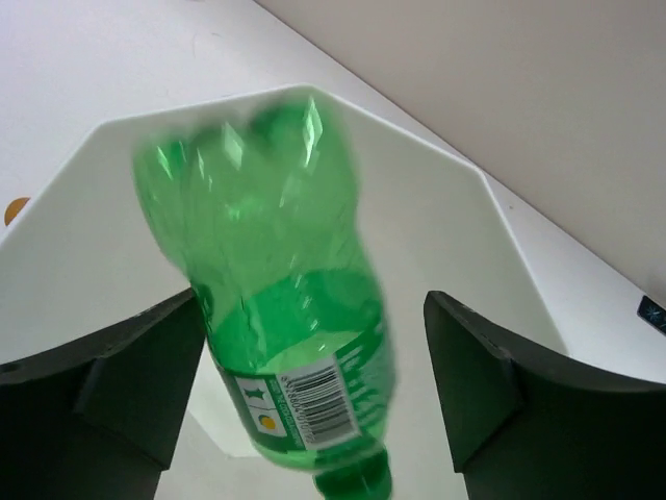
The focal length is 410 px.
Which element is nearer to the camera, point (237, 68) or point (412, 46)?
point (412, 46)

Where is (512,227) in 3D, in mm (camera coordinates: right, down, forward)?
(230, -37, 521)

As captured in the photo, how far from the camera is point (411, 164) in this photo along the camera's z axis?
524 millimetres

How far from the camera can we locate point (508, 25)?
379 millimetres

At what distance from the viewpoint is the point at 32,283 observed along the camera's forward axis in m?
0.40

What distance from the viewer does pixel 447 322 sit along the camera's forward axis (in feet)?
0.40

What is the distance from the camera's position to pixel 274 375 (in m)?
0.11

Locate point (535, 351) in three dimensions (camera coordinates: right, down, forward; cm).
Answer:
(4.5, 2.1, 8.9)

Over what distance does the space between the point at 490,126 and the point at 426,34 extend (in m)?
0.13

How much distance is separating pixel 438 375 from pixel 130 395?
9.0cm

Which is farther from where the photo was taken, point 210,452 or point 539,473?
point 210,452

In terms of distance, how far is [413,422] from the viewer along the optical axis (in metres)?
0.42

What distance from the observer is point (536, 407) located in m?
0.07

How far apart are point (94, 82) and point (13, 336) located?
30.0 centimetres

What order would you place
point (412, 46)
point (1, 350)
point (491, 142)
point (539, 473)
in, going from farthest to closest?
point (491, 142)
point (412, 46)
point (1, 350)
point (539, 473)

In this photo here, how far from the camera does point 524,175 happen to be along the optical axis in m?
0.51

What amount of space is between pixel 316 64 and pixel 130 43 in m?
0.23

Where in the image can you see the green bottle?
(282,302)
